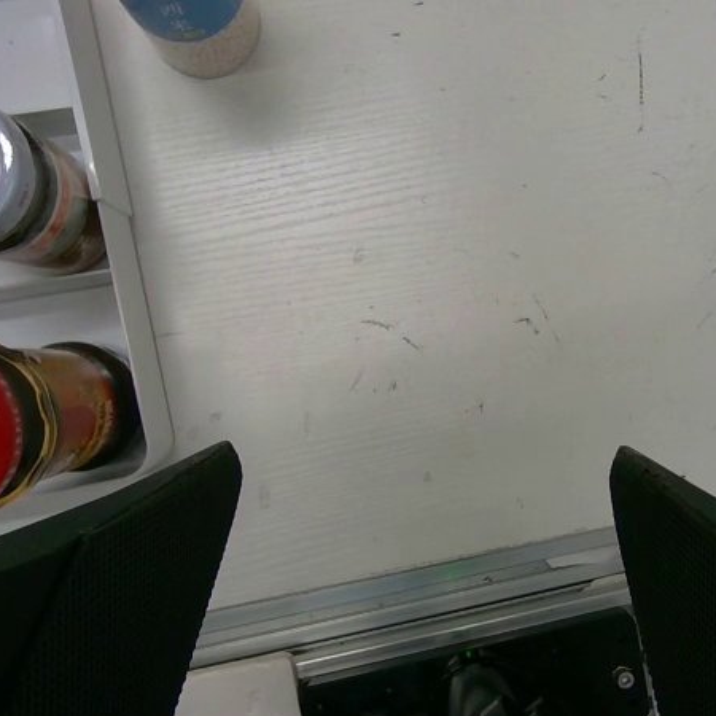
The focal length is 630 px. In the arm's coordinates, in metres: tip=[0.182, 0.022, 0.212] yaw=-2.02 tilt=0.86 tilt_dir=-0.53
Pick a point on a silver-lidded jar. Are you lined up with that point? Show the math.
Silver-lidded jar: pixel (15, 199)
Going straight down, the gripper lands at: (404, 407)
Offset right in the picture ≈ -0.154 m
Offset up in the picture ≈ 0.086 m
Picture right, in the arm's axes = (cos(yaw), sin(yaw)) = (cos(-2.02), sin(-2.02)) = (-0.434, -0.901)
Picture up, in the arm's axes = (-sin(yaw), cos(yaw)) = (0.901, -0.434)
Move = offset right × picture right + offset up × picture up = -0.154 × (-0.434, -0.901) + 0.086 × (0.901, -0.434) = (0.144, 0.101) m
New position = tip + move = (0.182, 0.022) + (0.144, 0.101) = (0.326, 0.123) m
Distance to move = √(0.144² + 0.101²) = 0.176 m
Lined up (within 0.02 m)? 0.176 ≥ 0.02, so no
